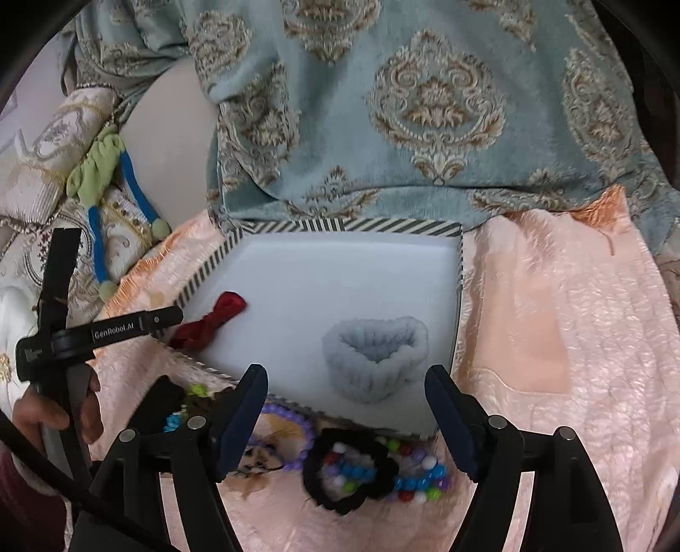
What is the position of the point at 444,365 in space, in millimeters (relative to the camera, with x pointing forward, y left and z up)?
(191, -80, -50)

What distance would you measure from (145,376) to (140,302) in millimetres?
222

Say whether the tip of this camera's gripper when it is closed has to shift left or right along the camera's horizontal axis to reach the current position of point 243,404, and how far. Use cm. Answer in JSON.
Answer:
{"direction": "left", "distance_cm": 3.6}

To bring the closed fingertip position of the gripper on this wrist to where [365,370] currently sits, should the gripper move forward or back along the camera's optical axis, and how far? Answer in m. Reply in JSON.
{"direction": "forward", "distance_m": 0.034}

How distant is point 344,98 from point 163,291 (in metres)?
0.466

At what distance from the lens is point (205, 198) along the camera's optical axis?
0.600 meters

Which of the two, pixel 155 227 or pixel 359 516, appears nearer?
pixel 359 516

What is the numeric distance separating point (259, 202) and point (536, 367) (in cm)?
51.4

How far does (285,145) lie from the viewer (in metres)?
0.407

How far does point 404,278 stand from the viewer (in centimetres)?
27.1

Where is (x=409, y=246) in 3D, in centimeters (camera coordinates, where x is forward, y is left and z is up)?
(30.2, -8.0, 6.6)

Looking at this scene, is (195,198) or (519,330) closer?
(519,330)

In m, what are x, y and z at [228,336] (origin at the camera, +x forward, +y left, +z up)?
(0.277, 0.131, -0.039)

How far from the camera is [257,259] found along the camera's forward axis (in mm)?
368

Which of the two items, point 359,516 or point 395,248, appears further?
point 395,248

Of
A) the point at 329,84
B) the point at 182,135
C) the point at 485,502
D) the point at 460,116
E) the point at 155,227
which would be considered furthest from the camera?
the point at 155,227

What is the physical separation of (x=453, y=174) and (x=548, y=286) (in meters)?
0.211

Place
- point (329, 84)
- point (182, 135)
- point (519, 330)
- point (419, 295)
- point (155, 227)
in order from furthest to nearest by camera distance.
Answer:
point (155, 227) > point (182, 135) > point (329, 84) > point (419, 295) > point (519, 330)

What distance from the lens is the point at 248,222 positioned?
450 millimetres

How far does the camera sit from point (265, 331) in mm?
269

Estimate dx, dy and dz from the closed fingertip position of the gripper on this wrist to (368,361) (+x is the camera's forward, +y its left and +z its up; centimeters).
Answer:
(3.8, -1.6, -0.3)

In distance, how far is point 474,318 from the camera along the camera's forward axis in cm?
20.2

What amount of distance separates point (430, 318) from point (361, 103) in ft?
1.120

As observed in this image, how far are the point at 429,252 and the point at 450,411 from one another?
236 millimetres

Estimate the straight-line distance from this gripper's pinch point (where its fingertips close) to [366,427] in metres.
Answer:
0.047

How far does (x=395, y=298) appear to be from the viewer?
0.837 ft

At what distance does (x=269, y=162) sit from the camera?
16.93 inches
